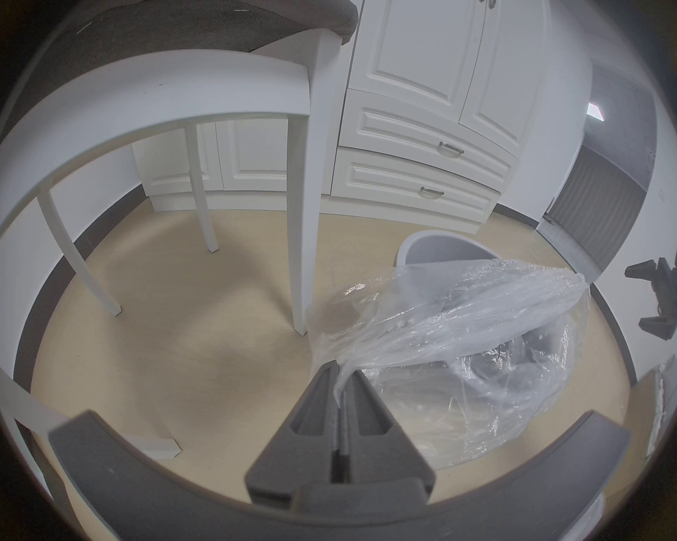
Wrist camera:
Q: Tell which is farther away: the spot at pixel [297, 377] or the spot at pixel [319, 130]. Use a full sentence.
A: As for the spot at pixel [297, 377] and the spot at pixel [319, 130], the farther away is the spot at pixel [297, 377].
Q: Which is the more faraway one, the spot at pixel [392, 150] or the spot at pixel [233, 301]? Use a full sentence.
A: Given the spot at pixel [392, 150] and the spot at pixel [233, 301], the farther one from the lens is the spot at pixel [392, 150].
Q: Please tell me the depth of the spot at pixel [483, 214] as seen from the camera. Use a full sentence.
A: From the lens, the spot at pixel [483, 214] is about 72.5 cm away.
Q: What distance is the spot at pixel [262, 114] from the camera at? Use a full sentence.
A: The camera sees the spot at pixel [262, 114] at a depth of 8.6 cm.
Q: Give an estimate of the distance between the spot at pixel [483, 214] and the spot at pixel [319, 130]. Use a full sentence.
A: The straight-line distance between the spot at pixel [483, 214] and the spot at pixel [319, 130] is 96.0 cm.
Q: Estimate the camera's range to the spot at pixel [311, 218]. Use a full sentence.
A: From where the picture was taken, the spot at pixel [311, 218] is about 18.1 cm away.
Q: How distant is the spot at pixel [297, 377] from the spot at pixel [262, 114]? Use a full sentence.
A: Taking depth into account, the spot at pixel [262, 114] and the spot at pixel [297, 377] are 35.0 cm apart.
